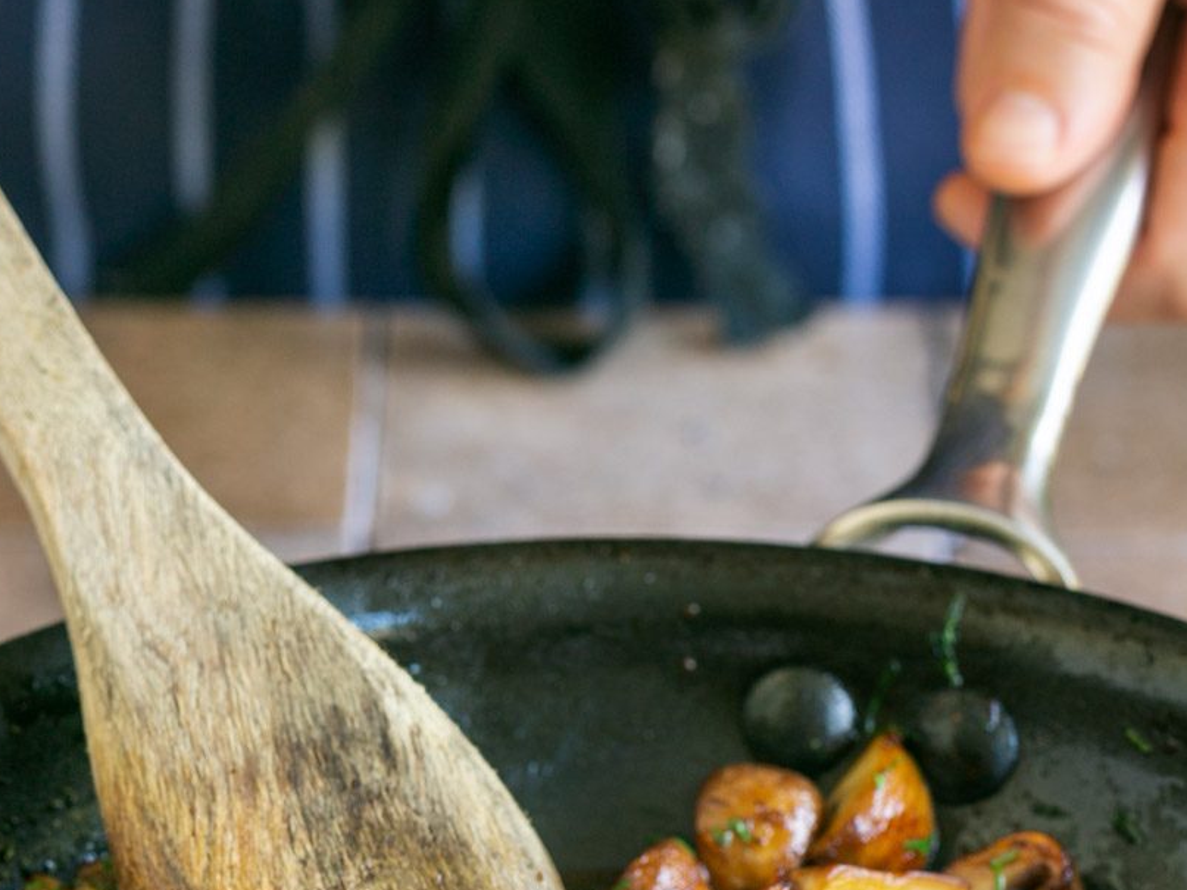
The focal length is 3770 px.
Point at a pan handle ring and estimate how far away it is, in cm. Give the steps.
Pixel: (953, 521)
Edges: (839, 512), (1073, 561)
Apparent size = √((1073 - 839)² + (561 - 512)²) = 239 px
Real size ≈ 4.4 cm
Depth = focal length · real size / apparent size = 3770 · 4.4 / 239 = 69.4 cm
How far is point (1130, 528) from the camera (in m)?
0.944
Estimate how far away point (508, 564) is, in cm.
69.6
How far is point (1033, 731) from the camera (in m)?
0.685
